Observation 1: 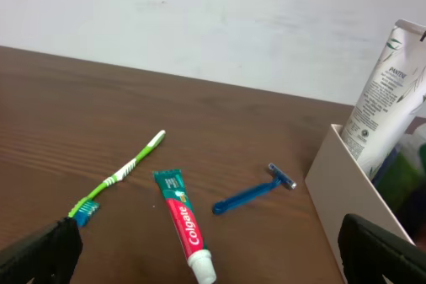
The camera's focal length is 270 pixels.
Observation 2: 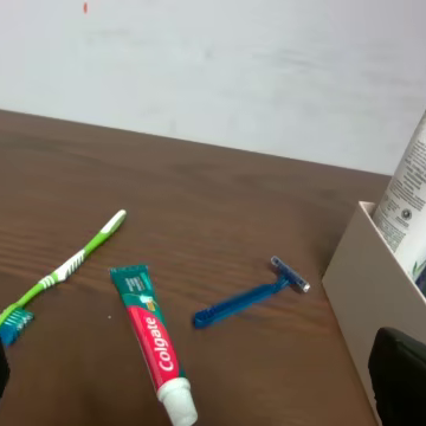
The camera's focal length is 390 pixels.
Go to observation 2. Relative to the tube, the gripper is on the right.
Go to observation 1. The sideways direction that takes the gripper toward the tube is right.
